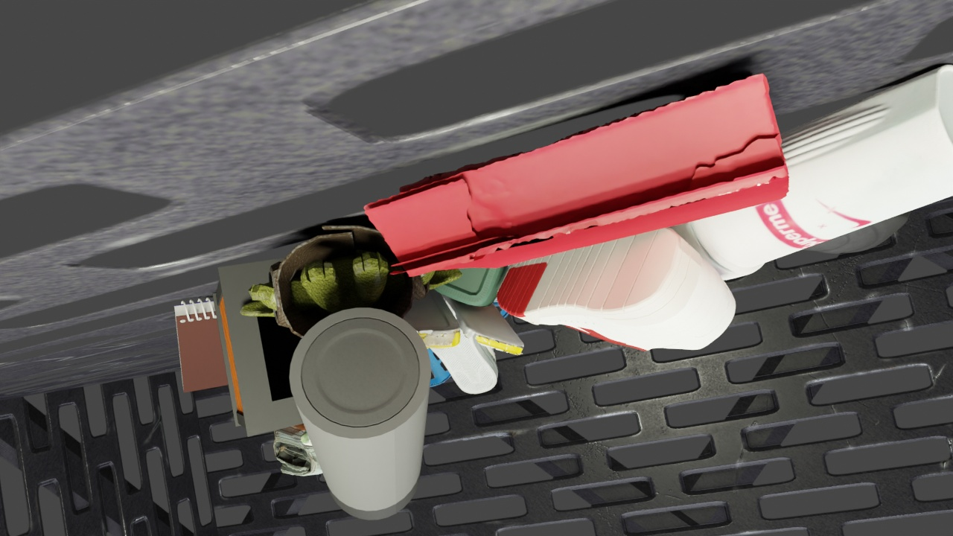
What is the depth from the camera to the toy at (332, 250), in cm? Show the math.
Edges: (273, 318), (426, 289)
Physical span parallel to the image plane ≈ 11.7 cm
Span in pixels = sqrt((426 - 273)^2 + (318 - 289)^2) = 156 px
Focal length ≈ 680 px
Depth = focal length * physical span / span in pixels = 680 * 11.7 / 156 = 51.0 cm
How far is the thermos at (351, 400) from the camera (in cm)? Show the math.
Edges: (359, 308), (359, 518)
Physical span parallel to the image plane ≈ 15.4 cm
Span in pixels = 518 - 308 = 210 px
Depth = focal length * physical span / span in pixels = 680 * 15.4 / 210 = 49.9 cm
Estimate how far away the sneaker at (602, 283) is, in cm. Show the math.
Edges: (497, 292), (733, 293)
Physical span parallel to the image plane ≈ 19.6 cm
Span in pixels = sqrt((733 - 497)^2 + (293 - 292)^2) = 236 px
Depth = focal length * physical span / span in pixels = 680 * 19.6 / 236 = 56.5 cm
